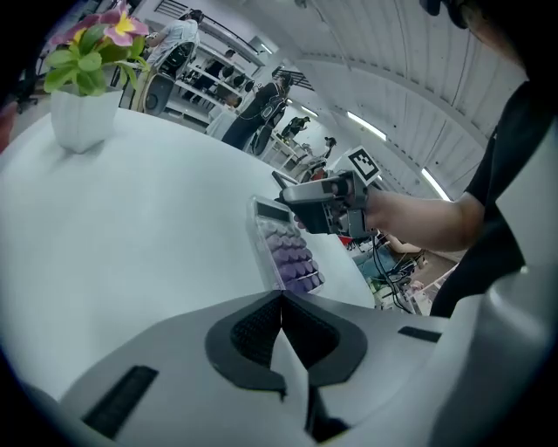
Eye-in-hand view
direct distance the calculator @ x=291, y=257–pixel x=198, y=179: 177 mm
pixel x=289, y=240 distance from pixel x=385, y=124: 3907 mm
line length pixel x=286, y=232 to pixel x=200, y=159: 202 mm
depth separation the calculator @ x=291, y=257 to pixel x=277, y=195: 168 mm
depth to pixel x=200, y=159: 206 mm
